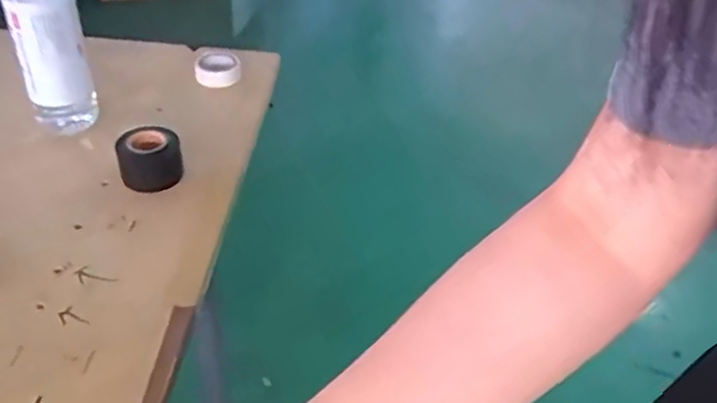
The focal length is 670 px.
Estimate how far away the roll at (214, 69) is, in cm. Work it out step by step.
Endpoints: (193, 69), (241, 69)
Real size ≈ 5.8 cm
Size in pixels = 241 − 193 = 48 px
Distance = focal length × real size ÷ size in pixels = 670 × 5.8 ÷ 48 = 81.0 cm
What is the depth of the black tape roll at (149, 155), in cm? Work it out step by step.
Endpoints: (116, 158), (182, 158)
Real size ≈ 6.3 cm
Size in pixels = 182 − 116 = 66 px
Distance = focal length × real size ÷ size in pixels = 670 × 6.3 ÷ 66 = 64.0 cm
